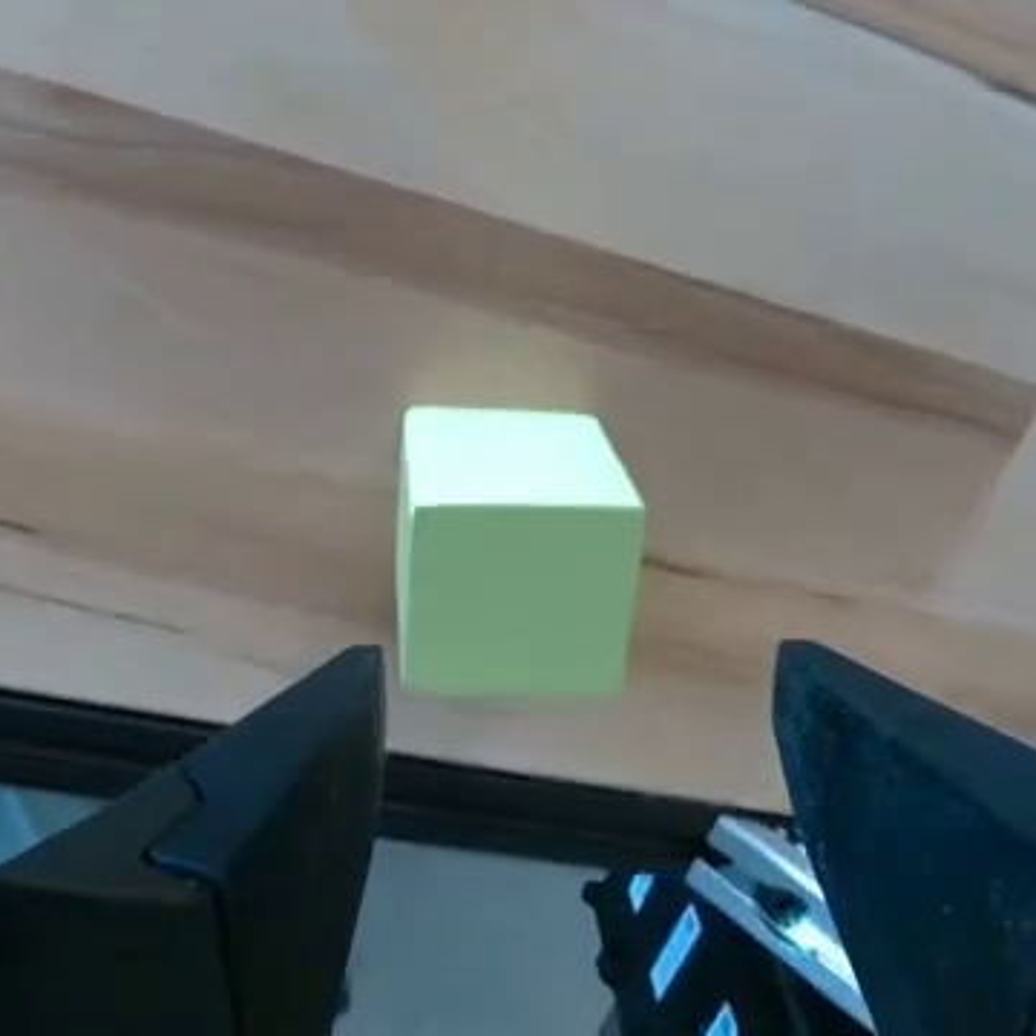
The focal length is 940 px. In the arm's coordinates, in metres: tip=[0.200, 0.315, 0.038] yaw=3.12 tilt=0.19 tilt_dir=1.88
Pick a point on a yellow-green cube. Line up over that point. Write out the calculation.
Yellow-green cube: at (519, 551)
Where the gripper would land: (572, 608)
Offset right in the image: about -0.007 m
Offset up in the image: about 0.008 m
Image right, in the arm's axes = (cos(yaw), sin(yaw)) = (cos(3.12), sin(3.12)) = (-1.000, 0.022)
Image up, in the arm's axes = (-sin(yaw), cos(yaw)) = (-0.022, -1.000)
Move = offset right * image right + offset up * image up = -0.007 * (-1.000, 0.022) + 0.008 * (-0.022, -1.000) = (0.007, -0.008) m
Target = tip + move = (0.200, 0.315) + (0.007, -0.008) = (0.207, 0.307) m
Length of the move = sqrt(0.007^2 + (-0.008)^2) = 0.011 m
Lined up before moving (within 0.02 m)? 0.011 < 0.02, so yes
